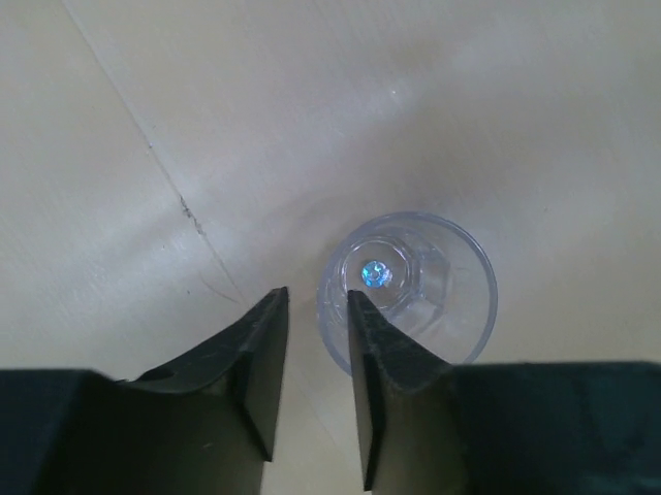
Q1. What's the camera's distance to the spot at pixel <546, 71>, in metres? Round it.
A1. 0.20 m

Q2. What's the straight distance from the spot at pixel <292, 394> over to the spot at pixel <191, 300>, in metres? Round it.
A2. 0.07 m

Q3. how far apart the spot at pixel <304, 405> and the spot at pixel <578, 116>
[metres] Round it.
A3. 0.21 m

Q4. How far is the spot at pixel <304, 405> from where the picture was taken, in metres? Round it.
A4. 0.21 m

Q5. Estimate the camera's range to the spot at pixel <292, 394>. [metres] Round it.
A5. 0.21 m

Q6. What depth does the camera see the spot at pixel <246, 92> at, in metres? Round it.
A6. 0.19 m

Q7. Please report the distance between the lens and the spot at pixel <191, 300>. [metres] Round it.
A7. 0.20 m

